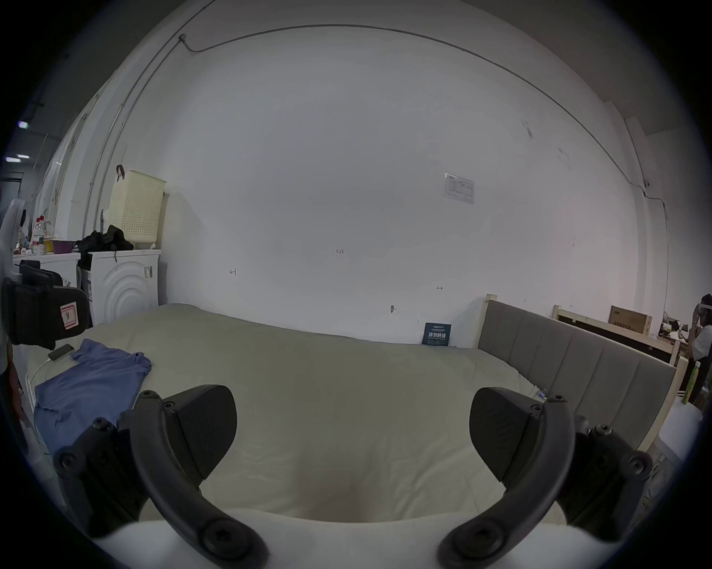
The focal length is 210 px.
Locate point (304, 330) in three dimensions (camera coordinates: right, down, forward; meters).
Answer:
(-0.307, 0.272, 1.205)

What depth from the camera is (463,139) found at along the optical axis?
43.29 inches

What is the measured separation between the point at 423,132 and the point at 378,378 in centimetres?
142.7

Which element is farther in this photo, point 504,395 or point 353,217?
point 353,217

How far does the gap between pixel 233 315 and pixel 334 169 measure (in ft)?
3.567

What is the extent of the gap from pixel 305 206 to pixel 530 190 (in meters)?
1.660

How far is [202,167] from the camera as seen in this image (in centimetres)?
106.6

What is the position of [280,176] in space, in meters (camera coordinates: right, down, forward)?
(-0.452, -0.649, 1.103)

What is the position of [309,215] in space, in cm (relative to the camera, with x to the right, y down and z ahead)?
(-26.3, -39.5, 113.7)

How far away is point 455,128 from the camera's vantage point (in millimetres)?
1088

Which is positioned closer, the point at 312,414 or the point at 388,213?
the point at 312,414

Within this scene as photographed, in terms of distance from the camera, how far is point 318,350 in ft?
3.036

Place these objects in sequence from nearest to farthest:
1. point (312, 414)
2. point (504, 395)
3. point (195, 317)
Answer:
point (504, 395) → point (312, 414) → point (195, 317)

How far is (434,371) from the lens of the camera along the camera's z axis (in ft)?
2.715

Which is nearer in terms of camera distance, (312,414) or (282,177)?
(312,414)

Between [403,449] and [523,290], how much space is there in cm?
143.3

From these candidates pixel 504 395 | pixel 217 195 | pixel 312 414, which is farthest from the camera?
pixel 217 195

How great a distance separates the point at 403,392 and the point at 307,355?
430 millimetres

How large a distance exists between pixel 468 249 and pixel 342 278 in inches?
31.69

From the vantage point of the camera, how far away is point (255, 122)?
1.039m

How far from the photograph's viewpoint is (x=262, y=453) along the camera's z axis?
1.057 feet

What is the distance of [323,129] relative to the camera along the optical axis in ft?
3.514

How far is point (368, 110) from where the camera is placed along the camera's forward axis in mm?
1060
